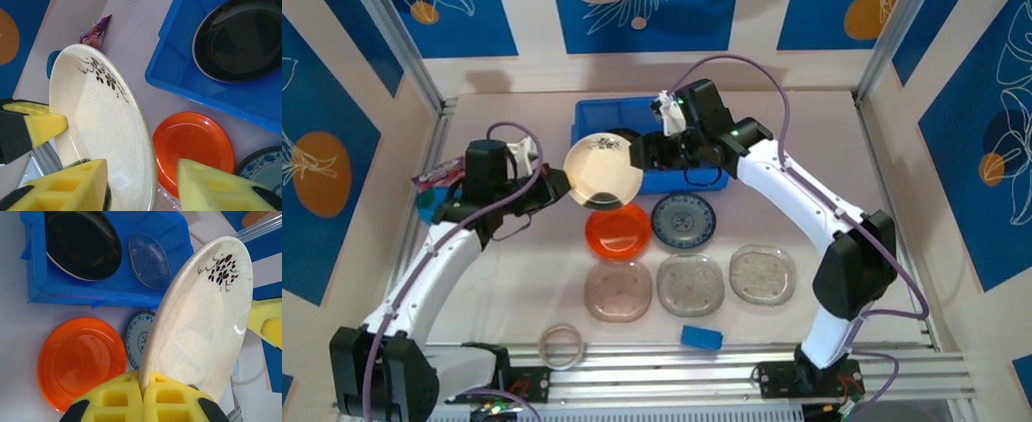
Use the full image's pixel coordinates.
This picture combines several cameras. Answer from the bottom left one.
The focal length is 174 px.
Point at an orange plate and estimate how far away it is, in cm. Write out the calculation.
Location: (81, 358)
Endpoints: (38, 384), (116, 332)
Size in pixels = √((116 - 38)² + (384 - 332)²) = 94 px
True size ≈ 14.5 cm
Distance = focal length × true size / size in pixels = 174 × 14.5 / 94 = 26.8 cm
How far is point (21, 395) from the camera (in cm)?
21.9
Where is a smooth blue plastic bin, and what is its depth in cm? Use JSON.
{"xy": [106, 295], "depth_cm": 22.4}
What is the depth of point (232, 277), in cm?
13.8
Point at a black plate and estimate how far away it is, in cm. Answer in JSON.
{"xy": [84, 244], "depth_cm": 30.1}
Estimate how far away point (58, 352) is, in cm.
25.2
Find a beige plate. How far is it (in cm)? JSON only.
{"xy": [198, 325], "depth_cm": 13.8}
